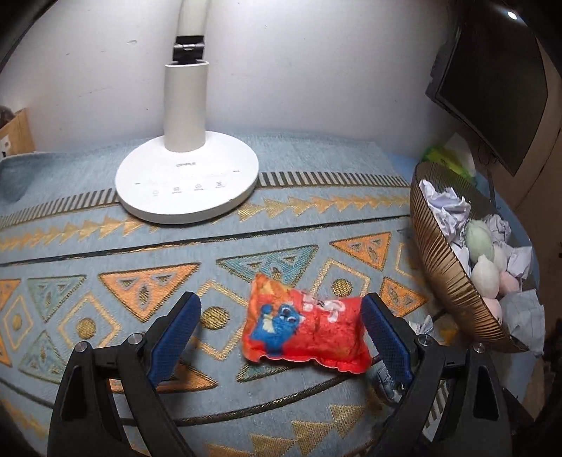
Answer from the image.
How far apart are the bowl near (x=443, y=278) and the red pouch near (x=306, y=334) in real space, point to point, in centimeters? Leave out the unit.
11.1

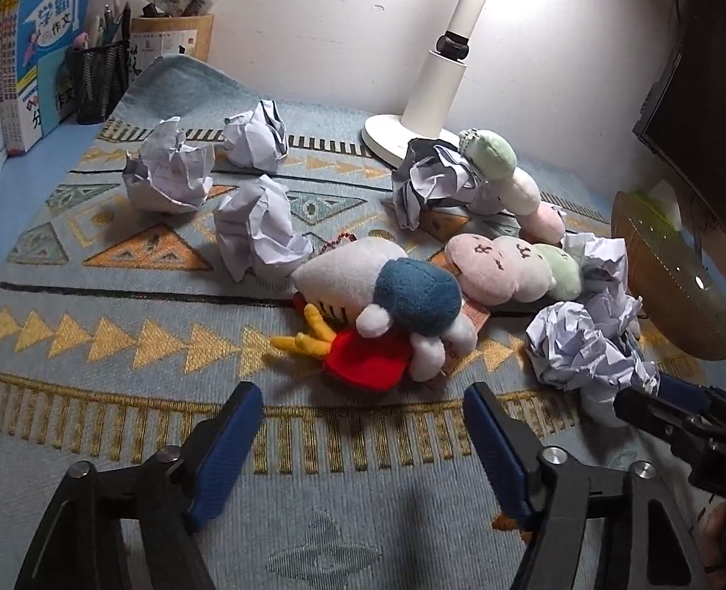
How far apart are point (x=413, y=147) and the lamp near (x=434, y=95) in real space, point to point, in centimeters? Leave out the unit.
14.5

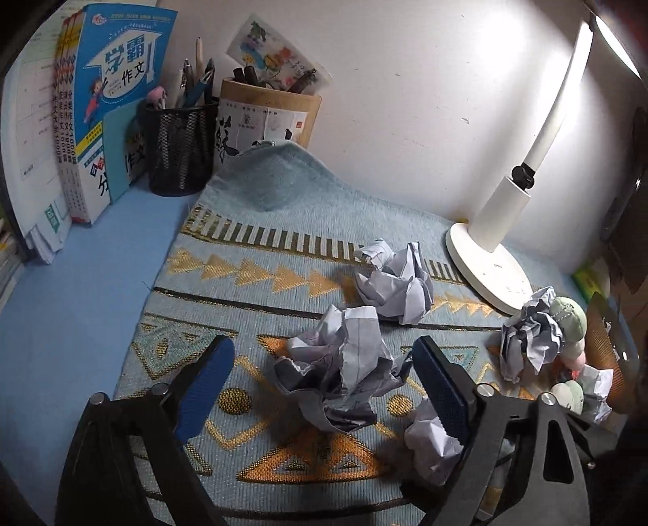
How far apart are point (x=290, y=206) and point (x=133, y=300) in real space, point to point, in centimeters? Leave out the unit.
16.8

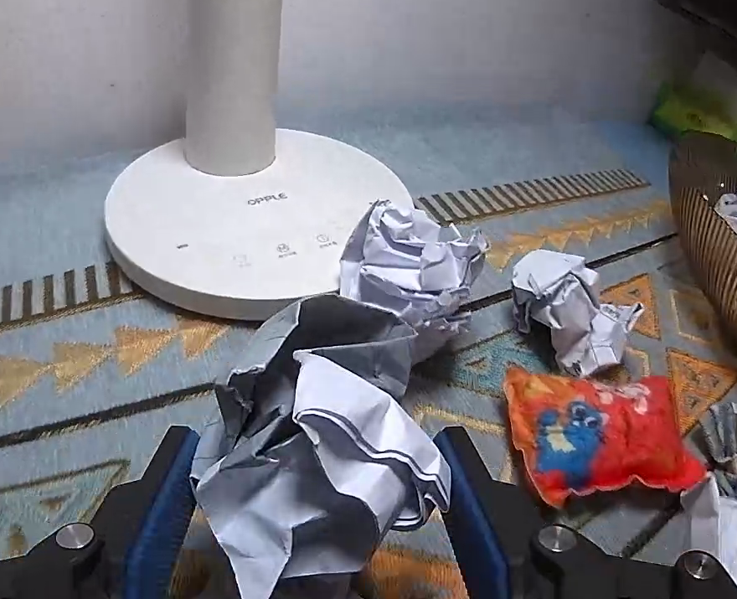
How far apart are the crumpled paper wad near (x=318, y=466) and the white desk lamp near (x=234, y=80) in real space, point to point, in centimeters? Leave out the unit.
19.7

